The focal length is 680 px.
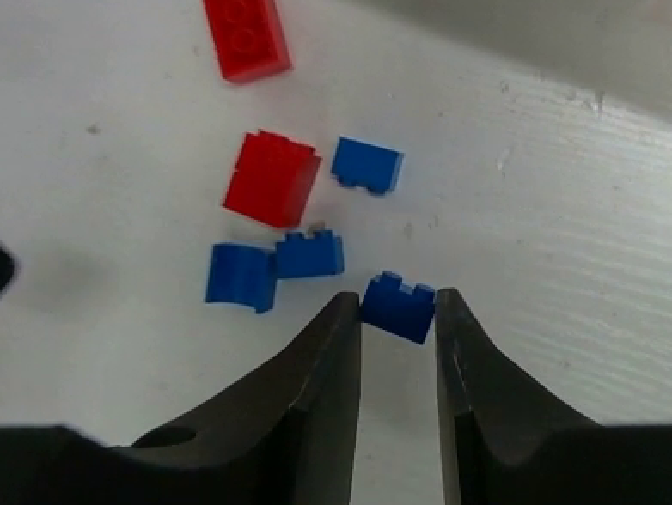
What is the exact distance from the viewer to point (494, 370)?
0.095 meters

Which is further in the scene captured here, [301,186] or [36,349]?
[36,349]

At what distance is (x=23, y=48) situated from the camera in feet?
0.659

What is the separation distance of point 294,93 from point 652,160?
92 millimetres

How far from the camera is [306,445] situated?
0.089 meters

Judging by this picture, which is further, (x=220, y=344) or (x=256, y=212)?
(x=220, y=344)

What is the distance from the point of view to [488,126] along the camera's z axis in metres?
0.166

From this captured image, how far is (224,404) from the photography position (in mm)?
89

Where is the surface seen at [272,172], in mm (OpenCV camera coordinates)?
(-15, -19, 167)

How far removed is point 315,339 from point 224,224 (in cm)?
8.1

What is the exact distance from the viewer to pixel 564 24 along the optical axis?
158 mm

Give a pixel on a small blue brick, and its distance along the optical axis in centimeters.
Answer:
[399,301], 15.1 centimeters

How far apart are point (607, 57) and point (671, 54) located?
0.049 feet

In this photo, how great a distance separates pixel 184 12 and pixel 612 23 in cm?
11.2

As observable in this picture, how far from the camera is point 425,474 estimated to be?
17.8 centimetres

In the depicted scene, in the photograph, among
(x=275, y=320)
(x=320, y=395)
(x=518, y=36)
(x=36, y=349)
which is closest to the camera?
(x=320, y=395)

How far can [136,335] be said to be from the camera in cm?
19.8

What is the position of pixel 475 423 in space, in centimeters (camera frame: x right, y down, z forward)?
(1.6, 1.9, 7.7)
